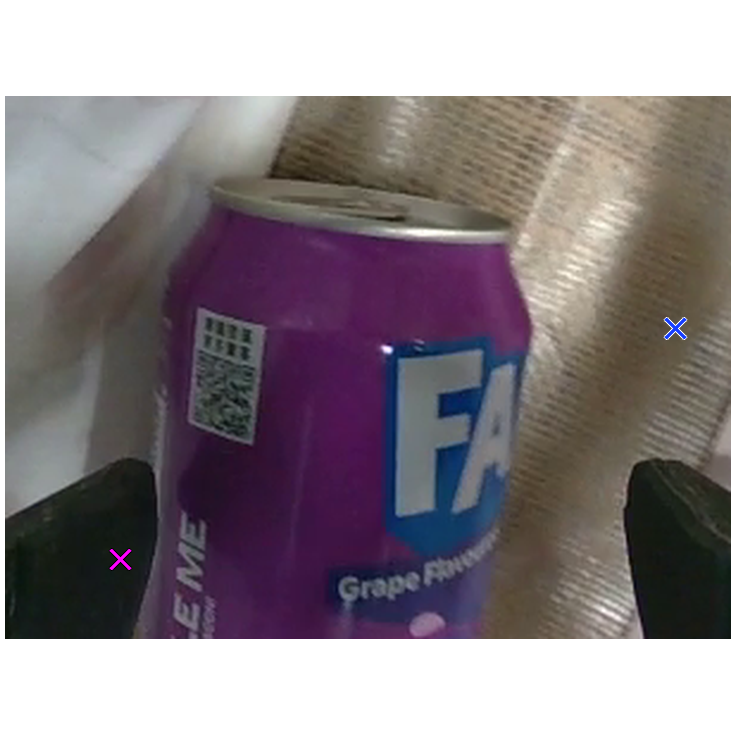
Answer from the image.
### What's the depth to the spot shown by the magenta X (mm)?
130

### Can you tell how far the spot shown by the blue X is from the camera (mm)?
212

